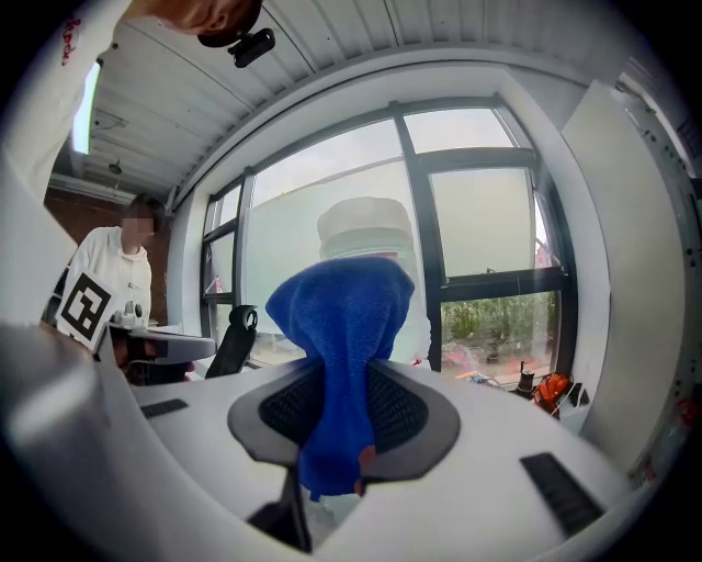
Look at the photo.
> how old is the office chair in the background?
Can't tell the chair's age from a photo.
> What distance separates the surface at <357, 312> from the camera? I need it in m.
The distance between the camera and the surface at <357, 312> comes out to 0.100m.
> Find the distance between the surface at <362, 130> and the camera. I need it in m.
The camera is separated from the surface at <362, 130> by 1.148m.
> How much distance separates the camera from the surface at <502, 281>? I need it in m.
The surface at <502, 281> lies at roughly 0.699m from the camera.
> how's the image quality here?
Strong fisheye distortion, dark corners, daylight-lit, slightly soft
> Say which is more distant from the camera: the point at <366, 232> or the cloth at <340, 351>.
Of the point at <366, 232> and the cloth at <340, 351>, the one sitting further away is the point at <366, 232>.
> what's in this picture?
A fisheye view of a gripper holding a blue cloth over a white surface, with large windows behind and a person in a white hoodie off to the left.
